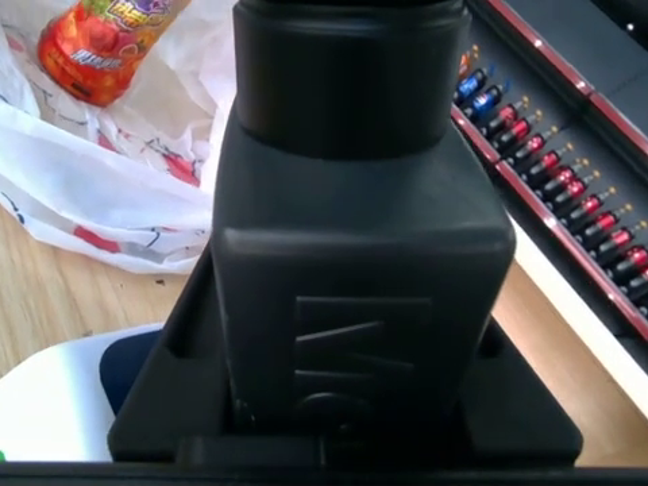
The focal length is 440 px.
the scanner at (350, 270) z distance from camera: 52 millimeters.
the scanner at (350, 270) to the point at (207, 147) straight line: 389 millimeters.
the point at (207, 147) distance from viewpoint: 412 millimeters.
the point at (57, 320) camera depth: 186 millimeters.
